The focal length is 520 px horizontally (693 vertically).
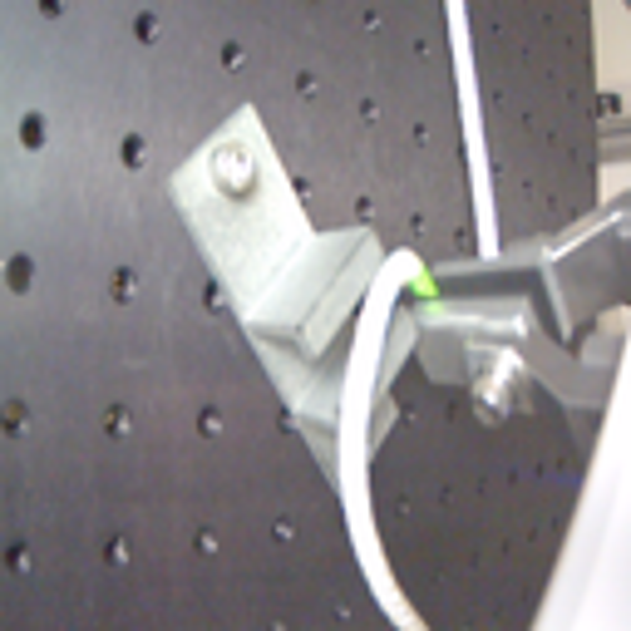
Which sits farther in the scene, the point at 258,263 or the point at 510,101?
the point at 510,101

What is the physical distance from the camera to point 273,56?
0.140 meters

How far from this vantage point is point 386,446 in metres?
0.169

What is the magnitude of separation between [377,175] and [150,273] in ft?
0.255

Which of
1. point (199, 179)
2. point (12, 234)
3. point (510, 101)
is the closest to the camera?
point (12, 234)

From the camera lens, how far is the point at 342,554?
15.8 cm

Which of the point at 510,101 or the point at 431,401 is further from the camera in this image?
the point at 510,101

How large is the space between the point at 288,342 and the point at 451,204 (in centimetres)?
8.2

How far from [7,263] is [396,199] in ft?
0.389

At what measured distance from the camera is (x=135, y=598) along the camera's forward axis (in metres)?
0.118

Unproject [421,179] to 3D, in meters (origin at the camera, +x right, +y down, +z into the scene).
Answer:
(0.035, -0.037, 0.176)

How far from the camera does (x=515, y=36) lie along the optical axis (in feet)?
0.708

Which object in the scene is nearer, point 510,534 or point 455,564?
point 455,564

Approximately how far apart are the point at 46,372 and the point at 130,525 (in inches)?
1.37

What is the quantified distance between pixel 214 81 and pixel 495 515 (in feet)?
0.567

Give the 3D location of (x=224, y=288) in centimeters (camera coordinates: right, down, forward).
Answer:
(-2.4, -0.6, 13.1)

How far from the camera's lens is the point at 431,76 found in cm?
17.9

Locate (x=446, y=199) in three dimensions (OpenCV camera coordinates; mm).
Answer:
(46, -33, 184)

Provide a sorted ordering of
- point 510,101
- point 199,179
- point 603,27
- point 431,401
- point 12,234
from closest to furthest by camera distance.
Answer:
1. point 12,234
2. point 199,179
3. point 431,401
4. point 510,101
5. point 603,27

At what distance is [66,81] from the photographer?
0.349ft

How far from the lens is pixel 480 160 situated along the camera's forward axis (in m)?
0.192

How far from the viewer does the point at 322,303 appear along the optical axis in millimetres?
117

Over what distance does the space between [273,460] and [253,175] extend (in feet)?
0.194
